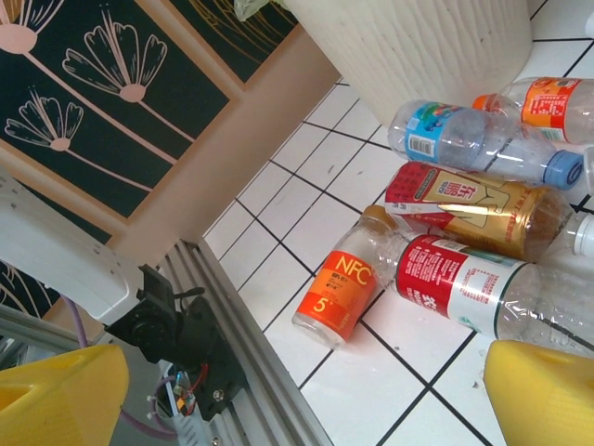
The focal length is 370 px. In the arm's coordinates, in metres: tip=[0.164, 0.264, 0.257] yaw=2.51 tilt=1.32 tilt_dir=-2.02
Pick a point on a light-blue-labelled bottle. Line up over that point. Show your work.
Light-blue-labelled bottle: pixel (462, 138)
Where the gripper would land: below the image
Offset right in the image ≈ 0.069 m
Offset up in the image ≈ 0.271 m
Image right, in the arm's axes = (cos(yaw), sin(yaw)) = (cos(2.51), sin(2.51)) = (-0.807, 0.590)
Image up, in the arm's axes = (-sin(yaw), cos(yaw)) = (-0.590, -0.807)
Move = offset right × image right + offset up × image up = 0.069 × (-0.807, 0.590) + 0.271 × (-0.590, -0.807) = (-0.216, -0.178) m
New position = tip + move = (0.164, 0.264) + (-0.216, -0.178) = (-0.052, 0.086) m
Length of the move = √((-0.216)² + (-0.178)²) = 0.280 m
Lined up already (within 0.02 m)? 0.280 ≥ 0.02, so no
